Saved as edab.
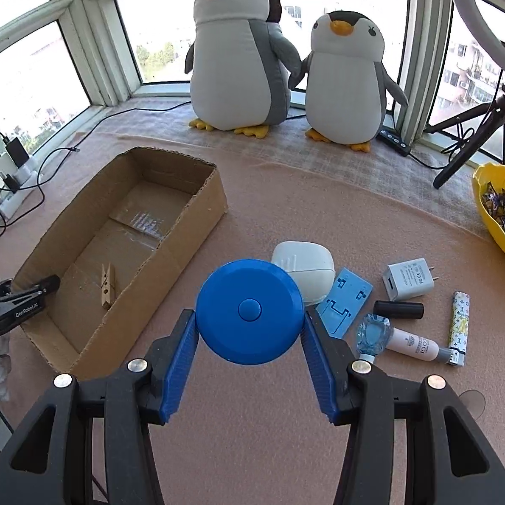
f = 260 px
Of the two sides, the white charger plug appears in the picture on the right.
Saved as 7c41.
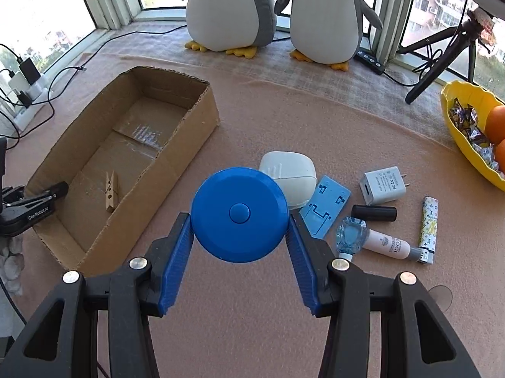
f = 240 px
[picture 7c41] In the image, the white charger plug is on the right.
